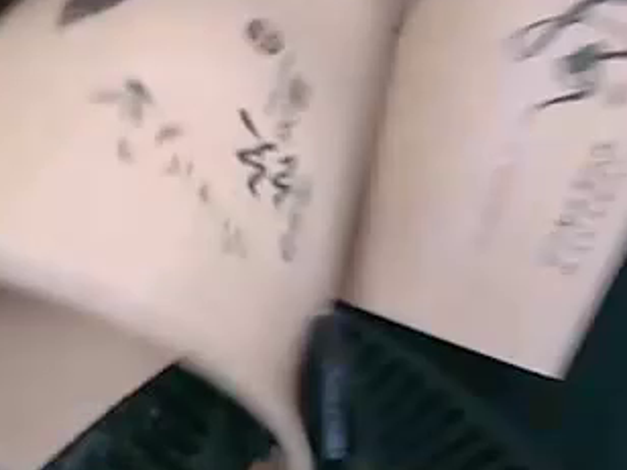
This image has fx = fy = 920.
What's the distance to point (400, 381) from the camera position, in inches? 4.6 inches
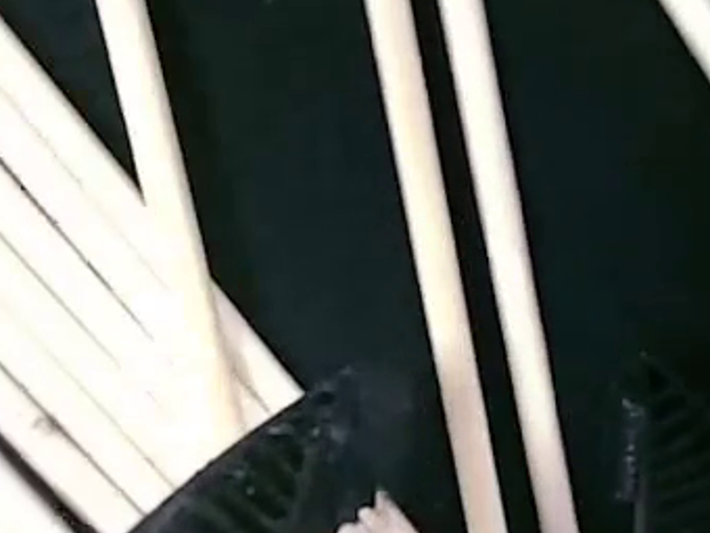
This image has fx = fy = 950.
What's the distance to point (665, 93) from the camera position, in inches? 5.2 inches
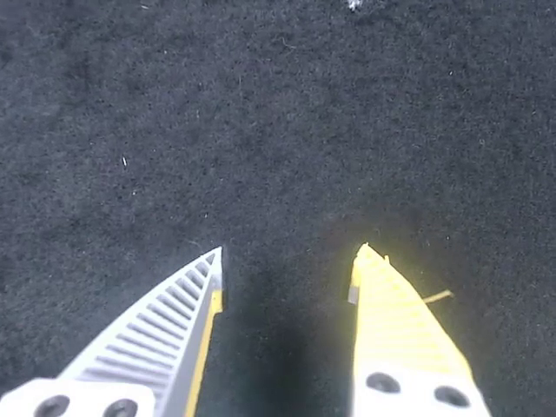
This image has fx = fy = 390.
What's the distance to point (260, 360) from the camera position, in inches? 6.1 inches
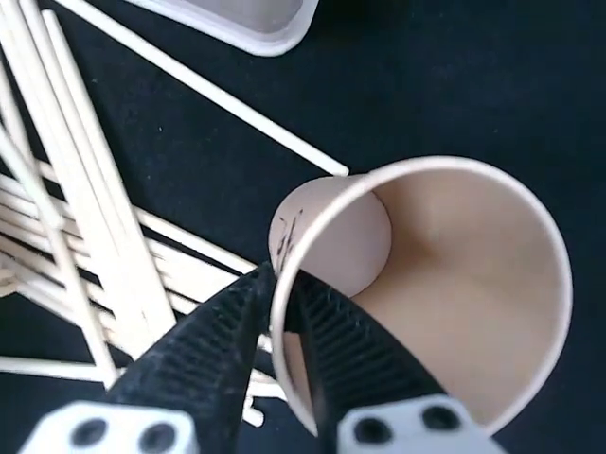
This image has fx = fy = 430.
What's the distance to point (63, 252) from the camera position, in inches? 7.4 inches
